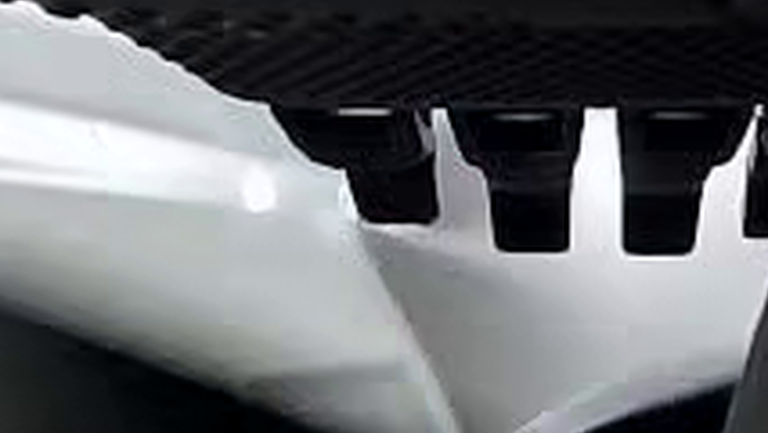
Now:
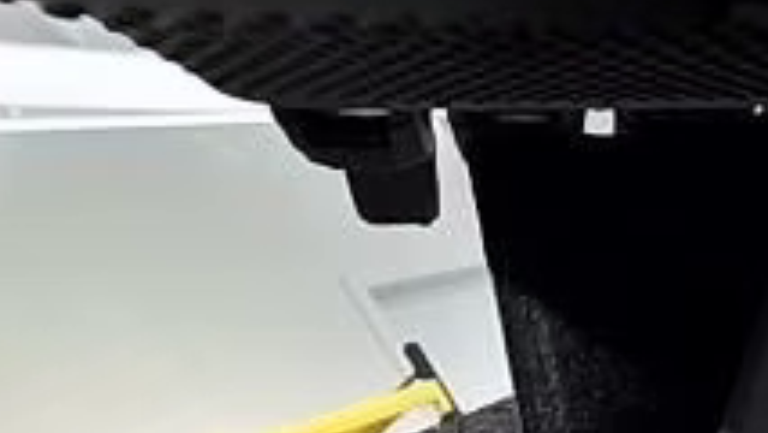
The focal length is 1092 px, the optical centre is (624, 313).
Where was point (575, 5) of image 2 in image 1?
on the gripper
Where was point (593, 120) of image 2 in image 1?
on the gripper
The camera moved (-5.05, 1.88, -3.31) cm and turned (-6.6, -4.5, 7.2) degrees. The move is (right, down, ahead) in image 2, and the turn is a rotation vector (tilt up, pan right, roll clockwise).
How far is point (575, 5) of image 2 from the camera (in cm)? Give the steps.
In image 1: it moves with the camera, so can't triangulate
Depth: about 6.6 cm
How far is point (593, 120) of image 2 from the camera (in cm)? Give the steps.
In image 1: it moves with the camera, so can't triangulate
Depth: about 8.4 cm
